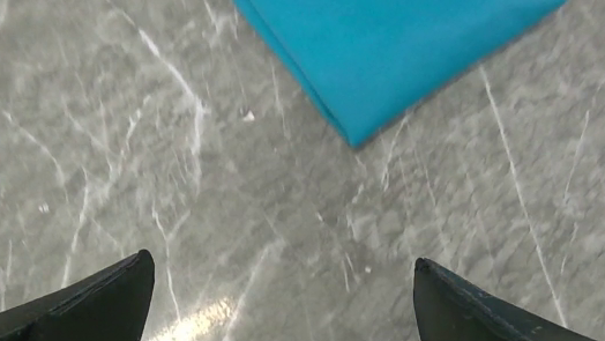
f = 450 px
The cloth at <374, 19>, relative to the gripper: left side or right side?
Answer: Right.
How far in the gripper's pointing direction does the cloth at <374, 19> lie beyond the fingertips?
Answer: Around 29.8 centimetres.
